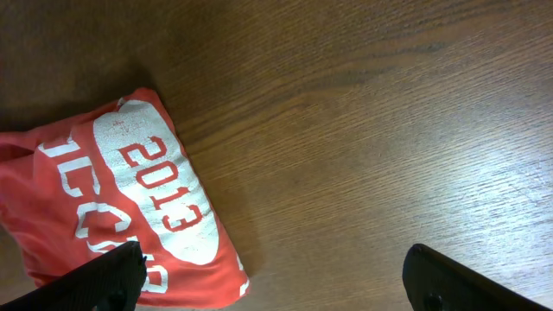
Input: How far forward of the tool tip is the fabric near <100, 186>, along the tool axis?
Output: 10.7 cm
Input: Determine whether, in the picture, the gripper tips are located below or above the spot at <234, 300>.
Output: above
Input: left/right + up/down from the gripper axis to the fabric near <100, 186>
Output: 13.1 cm to the left, 3.7 cm down
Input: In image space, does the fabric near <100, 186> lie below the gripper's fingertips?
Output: no
